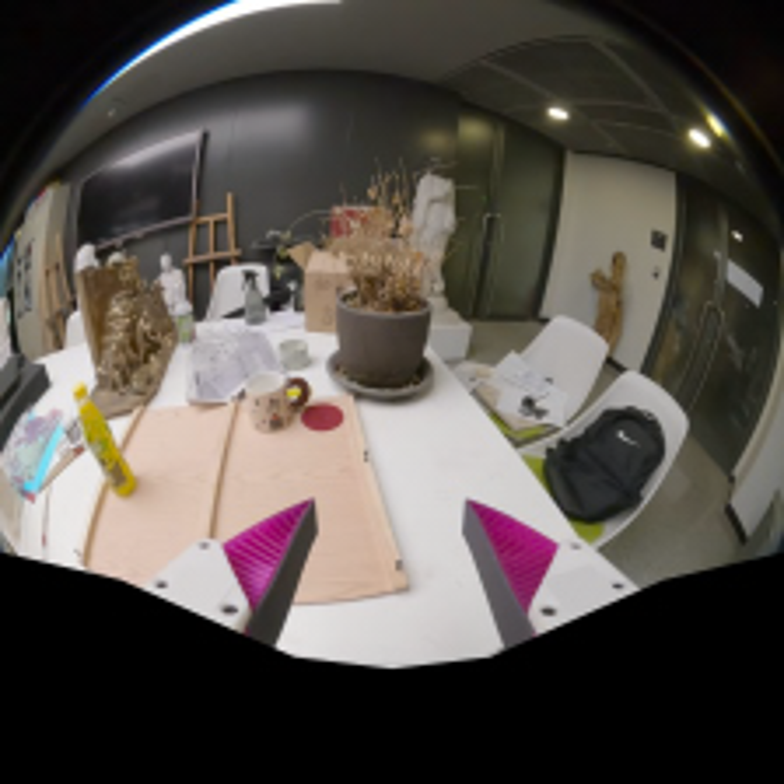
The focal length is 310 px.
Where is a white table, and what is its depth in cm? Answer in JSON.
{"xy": [404, 491], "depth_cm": 49.9}
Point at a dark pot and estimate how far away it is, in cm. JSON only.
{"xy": [383, 334], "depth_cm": 63.8}
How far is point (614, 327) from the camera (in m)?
2.699
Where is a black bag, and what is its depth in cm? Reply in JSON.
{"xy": [603, 460], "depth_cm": 78.6}
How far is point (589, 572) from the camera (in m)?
0.073
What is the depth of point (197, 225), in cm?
189.2
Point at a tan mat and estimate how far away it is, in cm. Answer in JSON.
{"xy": [194, 474], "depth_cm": 45.9}
